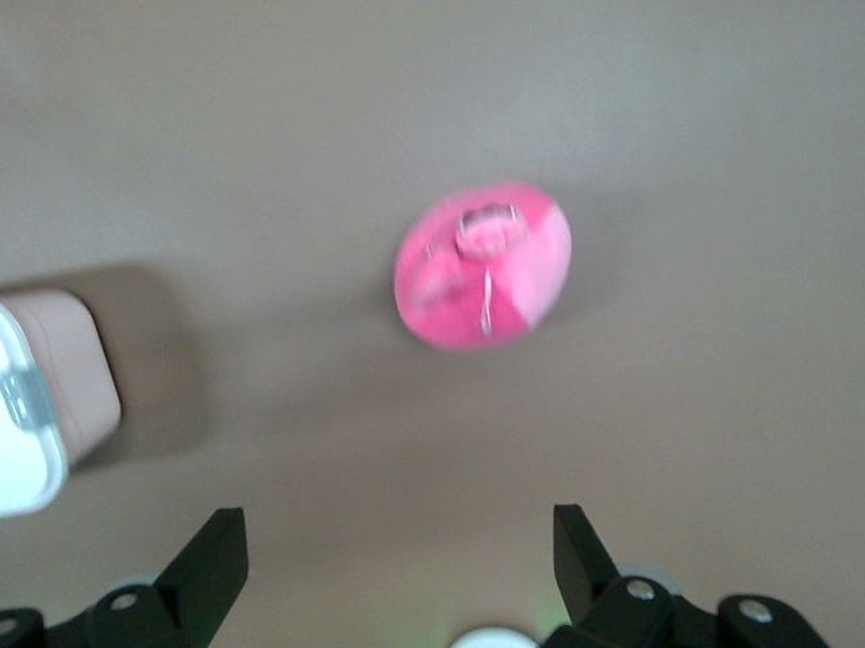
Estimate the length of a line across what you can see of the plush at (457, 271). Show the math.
Actual span ≈ 17.2 cm
Opposite edges: (395, 282), (570, 253)
Apparent span = √((570 - 395)² + (282 - 253)²) = 177 px
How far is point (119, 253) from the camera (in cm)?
62.9
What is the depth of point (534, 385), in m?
0.63
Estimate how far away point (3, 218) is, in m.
0.63
